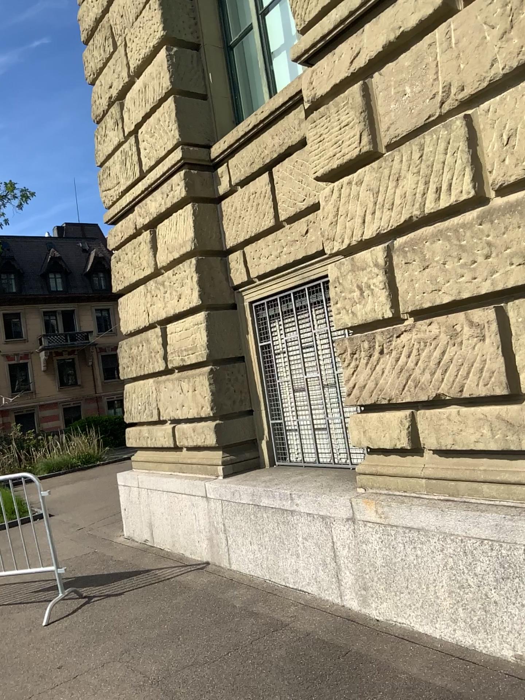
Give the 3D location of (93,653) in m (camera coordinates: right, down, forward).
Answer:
(-1.03, 1.91, 3.59)

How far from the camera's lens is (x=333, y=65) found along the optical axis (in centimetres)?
370

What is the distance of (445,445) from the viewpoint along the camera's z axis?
10.5 feet

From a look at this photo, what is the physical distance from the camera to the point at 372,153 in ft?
11.6

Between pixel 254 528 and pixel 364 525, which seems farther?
pixel 254 528

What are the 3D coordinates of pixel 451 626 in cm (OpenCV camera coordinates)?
(100, 149, 307)

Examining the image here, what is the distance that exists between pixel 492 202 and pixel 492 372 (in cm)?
84

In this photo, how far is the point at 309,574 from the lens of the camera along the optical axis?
12.9 feet

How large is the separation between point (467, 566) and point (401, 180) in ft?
6.93

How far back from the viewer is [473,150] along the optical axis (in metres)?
2.96

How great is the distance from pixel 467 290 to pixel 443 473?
3.33 feet

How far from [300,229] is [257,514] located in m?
2.24

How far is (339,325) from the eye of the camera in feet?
12.3

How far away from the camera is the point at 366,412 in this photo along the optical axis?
3.64m

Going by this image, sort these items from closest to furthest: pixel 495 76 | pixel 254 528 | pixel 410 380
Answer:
pixel 495 76
pixel 410 380
pixel 254 528

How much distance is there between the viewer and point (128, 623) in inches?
155

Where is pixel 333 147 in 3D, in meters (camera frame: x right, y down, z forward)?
(0.47, -1.25, 3.76)

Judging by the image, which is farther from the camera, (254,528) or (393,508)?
(254,528)

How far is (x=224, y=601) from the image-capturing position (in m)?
4.02

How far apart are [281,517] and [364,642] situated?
1.17m

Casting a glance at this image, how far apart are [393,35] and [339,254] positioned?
1287 mm

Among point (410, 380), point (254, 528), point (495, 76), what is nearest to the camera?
point (495, 76)
